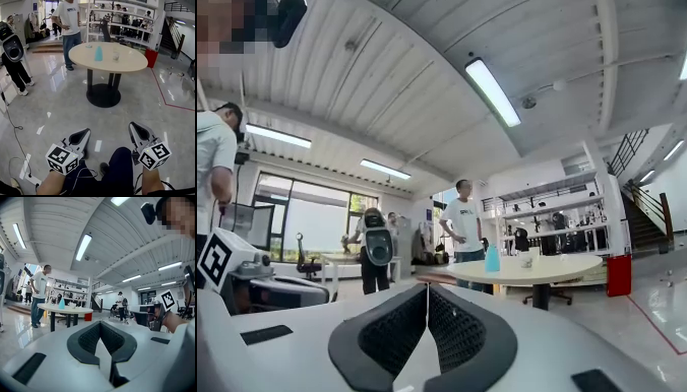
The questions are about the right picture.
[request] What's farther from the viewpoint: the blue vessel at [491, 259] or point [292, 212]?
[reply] point [292, 212]
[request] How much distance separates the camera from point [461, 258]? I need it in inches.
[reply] 75.2
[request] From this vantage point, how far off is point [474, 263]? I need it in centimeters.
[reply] 113.9
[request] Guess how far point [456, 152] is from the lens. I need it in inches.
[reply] 134.9
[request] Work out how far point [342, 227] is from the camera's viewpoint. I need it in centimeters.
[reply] 382.2
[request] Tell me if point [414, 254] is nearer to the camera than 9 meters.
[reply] yes
